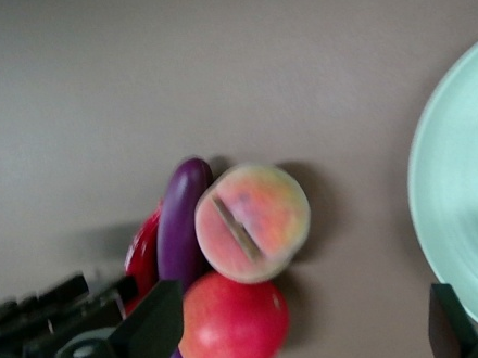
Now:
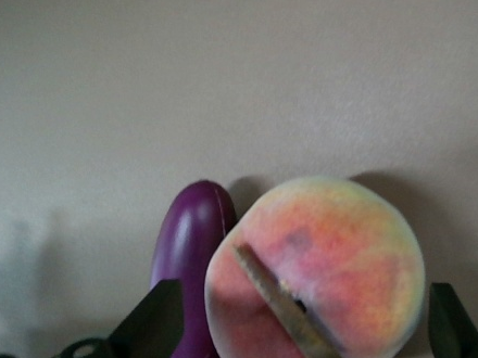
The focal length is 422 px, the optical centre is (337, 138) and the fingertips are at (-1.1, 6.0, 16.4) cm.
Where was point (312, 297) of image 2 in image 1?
[248, 225]
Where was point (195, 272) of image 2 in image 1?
[189, 207]
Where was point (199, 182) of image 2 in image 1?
[193, 159]
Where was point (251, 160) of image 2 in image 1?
[223, 145]
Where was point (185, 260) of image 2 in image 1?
[183, 201]
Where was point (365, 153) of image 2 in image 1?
[289, 149]
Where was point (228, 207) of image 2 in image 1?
[208, 173]
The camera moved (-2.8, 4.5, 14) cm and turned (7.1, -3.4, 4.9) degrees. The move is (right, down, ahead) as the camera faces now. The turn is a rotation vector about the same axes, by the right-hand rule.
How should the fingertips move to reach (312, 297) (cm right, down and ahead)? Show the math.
In image 1: (248, 225)
Lens distortion: small
Corrected for the turn = (248, 225) rotated by (-7.1, 3.4, -4.9) degrees = (281, 286)
Disparity in x = 281 - 312 = -31 px
Pixels from centre = 281 - 337 = -56 px
Depth = (focal length · move right - pixels from centre · move ahead) / disparity = (422 · (-2.8) - (-56) · 14) / (-31) = (-1181.6 - (-784)) / (-31) = -397.6 / (-31) = 12.8 cm
Right of the camera = (x - centre x) · depth / focal length = (312 - 337) · 12.8 / 422 = -0.8 cm
Down from the camera = (y - centre y) · depth / focal length = (297 - 138) · 12.8 / 422 = 4.8 cm
Offset = (right, down, depth) - fingertips = (-0.8, 4.8, 12.8) - (-1.1, 6.0, 16.4) = (0.3, -1.2, -3.6) cm
Is that point where the fingertips would close? maybe
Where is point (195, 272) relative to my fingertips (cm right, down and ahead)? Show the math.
In image 1: (189, 207)
Lens distortion: small, but the shift is too small to rely on once the turn is undone
Depth ≈ 16.9 cm
Right of the camera = (x - centre x) · depth / focal length = (195 - 337) · 16.9 / 422 = -5.7 cm
Down from the camera = (y - centre y) · depth / focal length = (272 - 138) · 16.9 / 422 = 5.4 cm
Offset = (right, down, depth) - fingertips = (-5.7, 5.4, 16.9) - (-1.1, 6.0, 16.4) = (-4.6, -0.6, 0.5) cm
Is that point where the fingertips would close? maybe
